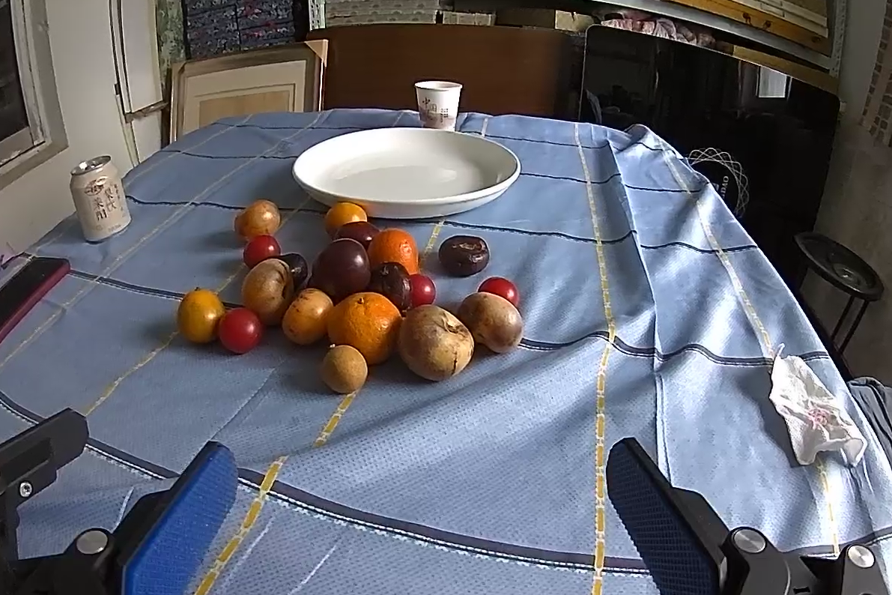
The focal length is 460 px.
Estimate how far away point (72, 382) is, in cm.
26.5
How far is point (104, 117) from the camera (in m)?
1.25
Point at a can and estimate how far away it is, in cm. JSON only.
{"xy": [98, 194], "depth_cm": 41.6}
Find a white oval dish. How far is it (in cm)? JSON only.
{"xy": [402, 174], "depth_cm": 55.0}
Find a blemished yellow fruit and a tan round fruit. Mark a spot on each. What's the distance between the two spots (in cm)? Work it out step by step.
Blemished yellow fruit: at (198, 312), depth ≈ 29.5 cm
Tan round fruit: at (435, 346), depth ≈ 26.8 cm
Gap in the image plane ≈ 16.5 cm
Depth gap = 29.5 - 26.8 = 2.7 cm
Total distance = sqrt(gap in the image plane^2 + depth gap^2) = sqrt(16.5^2 + 2.7^2) = 16.7 cm
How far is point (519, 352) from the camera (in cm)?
30.7
